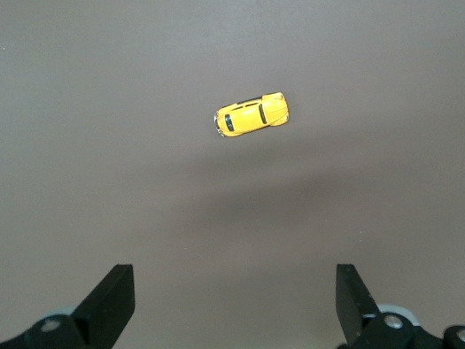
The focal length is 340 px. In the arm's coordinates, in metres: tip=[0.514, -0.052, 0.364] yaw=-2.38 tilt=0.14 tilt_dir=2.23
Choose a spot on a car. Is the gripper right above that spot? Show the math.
Car: pixel (252, 113)
Going straight down, the gripper lands at: (253, 129)
Offset right in the image: about -0.001 m
Offset up in the image: about 0.023 m
Image right, in the arm's axes = (cos(yaw), sin(yaw)) = (cos(-2.38), sin(-2.38)) = (-0.724, -0.690)
Image up, in the arm's axes = (-sin(yaw), cos(yaw)) = (0.690, -0.724)
Move = offset right * image right + offset up * image up = -0.001 * (-0.724, -0.690) + 0.023 * (0.690, -0.724) = (0.017, -0.016) m
New position = tip + move = (0.514, -0.052) + (0.017, -0.016) = (0.531, -0.068) m
Distance to move = sqrt(0.017^2 + (-0.016)^2) = 0.023 m
Lined up (within 0.02 m)? 0.023 >= 0.02, so no
